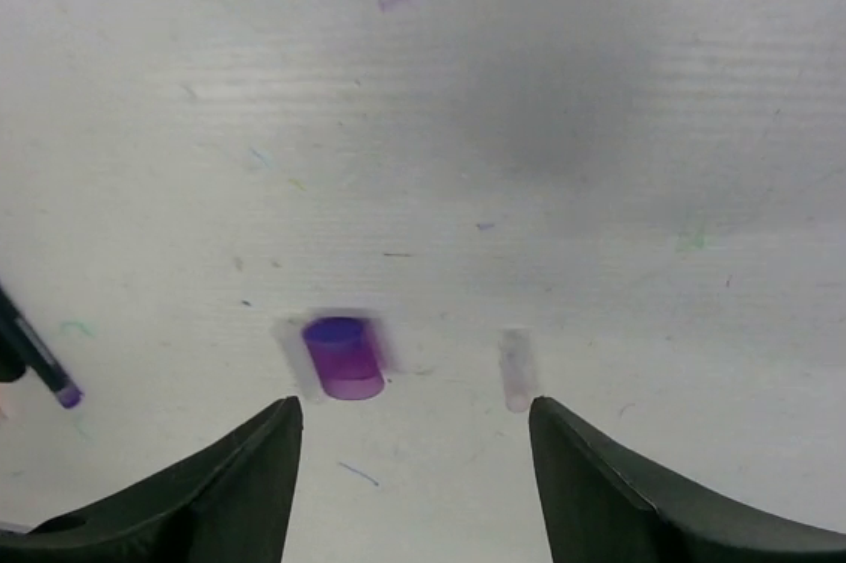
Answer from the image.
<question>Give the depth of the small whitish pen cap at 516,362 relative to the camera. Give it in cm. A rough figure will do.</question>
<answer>22 centimeters</answer>
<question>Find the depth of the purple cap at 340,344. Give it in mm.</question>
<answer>217 millimeters</answer>
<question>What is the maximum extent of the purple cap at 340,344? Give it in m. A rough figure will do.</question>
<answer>0.03 meters</answer>
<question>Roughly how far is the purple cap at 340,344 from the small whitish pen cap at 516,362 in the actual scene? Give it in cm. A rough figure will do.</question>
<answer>7 centimeters</answer>
